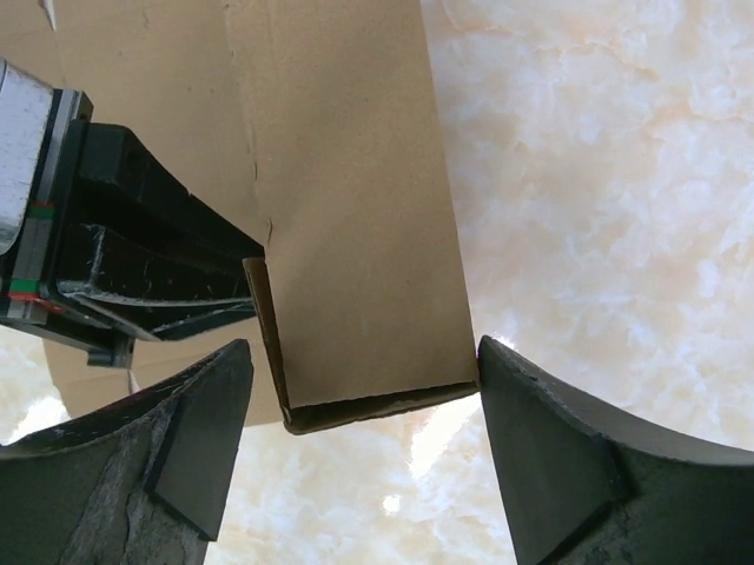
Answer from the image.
how far is the cardboard at (286, 108) off the gripper centerline, left or right? In cm, please. 2.4 left
What's the approach distance from the fingertips to the cardboard at (286, 108)? In cm, please. 5.5
